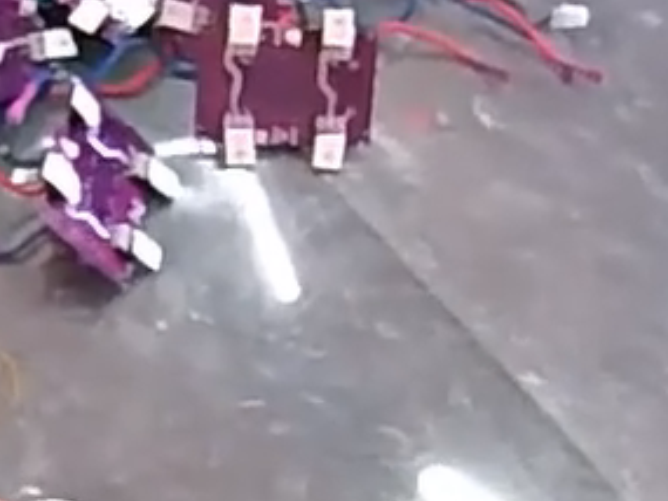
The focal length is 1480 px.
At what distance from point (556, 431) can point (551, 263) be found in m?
0.099

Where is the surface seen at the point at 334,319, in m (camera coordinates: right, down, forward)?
(0.000, 0.036, 0.779)

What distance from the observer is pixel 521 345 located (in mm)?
778

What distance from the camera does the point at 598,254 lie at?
2.696 feet

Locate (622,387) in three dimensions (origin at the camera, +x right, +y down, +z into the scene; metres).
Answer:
(0.148, 0.071, 0.778)

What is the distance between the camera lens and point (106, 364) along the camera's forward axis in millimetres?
741

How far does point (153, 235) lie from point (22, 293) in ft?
0.256

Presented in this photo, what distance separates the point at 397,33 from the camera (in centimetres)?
90.7

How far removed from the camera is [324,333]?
30.42 inches

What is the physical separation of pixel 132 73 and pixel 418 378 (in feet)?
0.847

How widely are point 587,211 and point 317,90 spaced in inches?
6.44

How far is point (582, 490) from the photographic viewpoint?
738mm

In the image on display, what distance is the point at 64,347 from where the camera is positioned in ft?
2.451

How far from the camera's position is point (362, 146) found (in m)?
0.852

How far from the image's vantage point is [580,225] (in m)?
0.829

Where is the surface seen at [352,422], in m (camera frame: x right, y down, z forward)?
(0.009, 0.086, 0.736)
